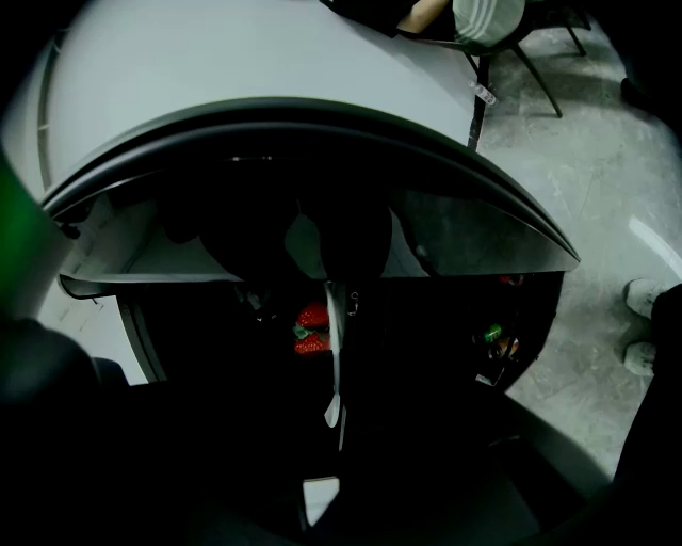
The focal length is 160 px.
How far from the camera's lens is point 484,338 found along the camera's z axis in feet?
1.26
